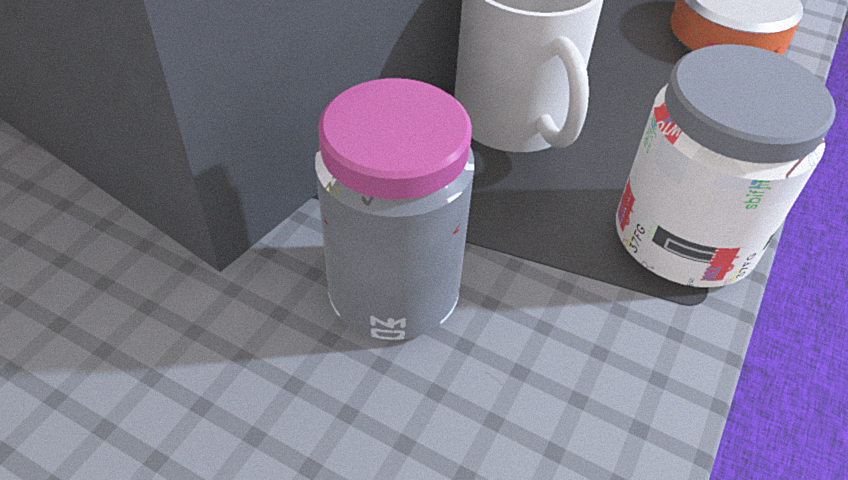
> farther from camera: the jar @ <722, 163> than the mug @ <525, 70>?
No.
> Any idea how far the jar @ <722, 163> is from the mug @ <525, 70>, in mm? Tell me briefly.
approx 128 millimeters
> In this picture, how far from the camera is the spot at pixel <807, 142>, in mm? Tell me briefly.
Close to 309 millimeters.
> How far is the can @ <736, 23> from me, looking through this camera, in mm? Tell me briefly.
Around 492 millimeters.
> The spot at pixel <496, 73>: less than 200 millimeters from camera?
No.
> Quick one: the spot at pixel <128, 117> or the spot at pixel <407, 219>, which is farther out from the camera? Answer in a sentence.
That's the spot at pixel <128, 117>.
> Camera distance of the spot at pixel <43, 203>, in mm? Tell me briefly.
About 406 millimeters from the camera.
